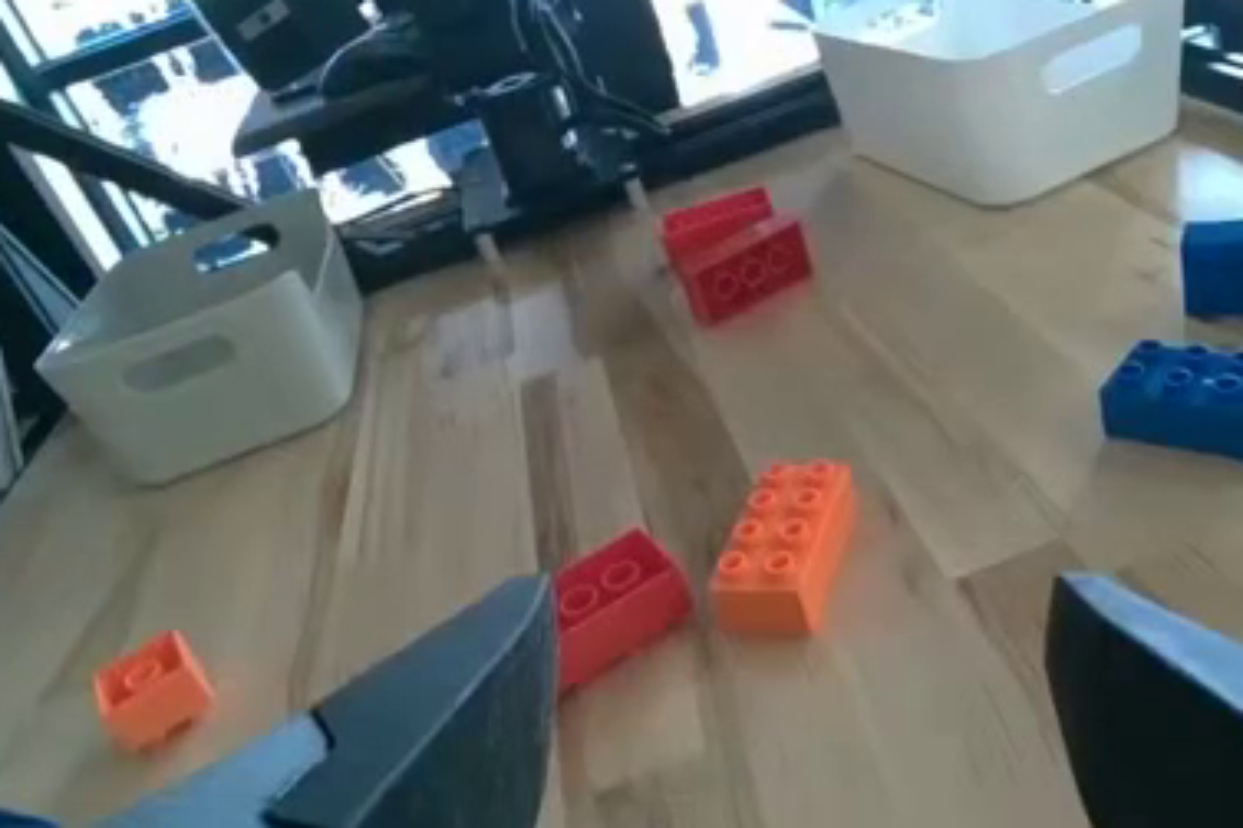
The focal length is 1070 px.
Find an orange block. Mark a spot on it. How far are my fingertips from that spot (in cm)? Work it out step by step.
Where the fingertips would meet: pixel (819, 617), depth ≈ 10.9 cm
Orange block: pixel (776, 565), depth ≈ 33.8 cm
Ahead = object depth - fingertip depth = 33.8 - 10.9 = 22.9 cm
Right of the fingertips ≈ 0.9 cm
Down from the fingertips ≈ 2.3 cm
Total distance = √(ahead² + right² + down²) = √(22.9² + 0.9² + 2.3²) = 23.0 cm
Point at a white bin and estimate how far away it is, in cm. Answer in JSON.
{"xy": [1003, 87], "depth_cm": 51.1}
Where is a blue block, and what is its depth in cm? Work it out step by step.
Pixel: (1208, 400)
Opposite edges: (1208, 448), (1222, 350)
Size in pixels = √((1222 - 1208)² + (448 - 350)²) = 99 px
Real size ≈ 3.4 cm
Distance = focal length · real size / size in pixels = 1070 · 3.4 / 99 = 36.7 cm
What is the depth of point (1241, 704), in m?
0.07
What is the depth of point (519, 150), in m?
0.72
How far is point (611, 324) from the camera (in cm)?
57.2
